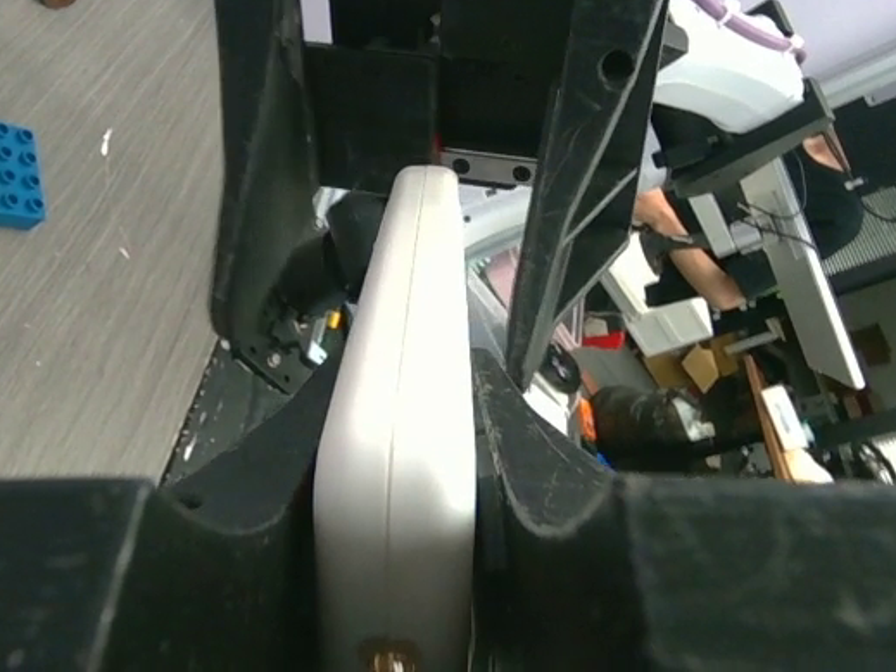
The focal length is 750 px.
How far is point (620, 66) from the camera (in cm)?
18.2
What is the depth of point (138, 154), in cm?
58.1
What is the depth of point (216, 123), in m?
0.680
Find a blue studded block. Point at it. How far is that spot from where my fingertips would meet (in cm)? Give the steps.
Where the fingertips would meet: pixel (401, 351), depth ~ 14.9 cm
Blue studded block: pixel (4, 144), depth ~ 45.7 cm
Ahead = object depth - fingertip depth = 45.7 - 14.9 = 30.8 cm
Right of the fingertips ~ -25.2 cm
Down from the fingertips ~ -8.9 cm
Total distance = sqrt(ahead**2 + right**2 + down**2) = sqrt(30.8**2 + (-25.2)**2 + (-8.9)**2) = 40.8 cm
